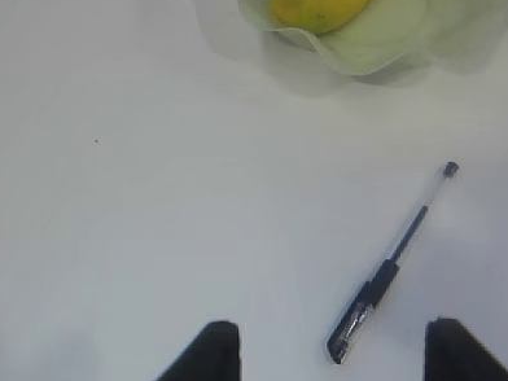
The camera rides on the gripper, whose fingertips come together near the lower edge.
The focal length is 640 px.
Input: Could you work out how far sideways the hand has to go to line up with the yellow banana? Don't use digits.
Output: Four millimetres to the left.
Input: Could you work out how far sideways the hand has to go to line up with the pen at 364,303? Don't use digits.
Output: Twenty-one millimetres to the right.
Input: Measure how far the yellow banana sits above or below the gripper's centerline in the wrist view. Don't use digits.
Output: Forty-two millimetres up.
Input: Along the tool's pointing axis, how far past the tip is the pen at 364,303? Don't use digits.
Output: Two hundred nineteen millimetres.
Input: Still short of the yellow banana after the jaws advance 800 millimetres straight ahead? True or false?
Output: False.
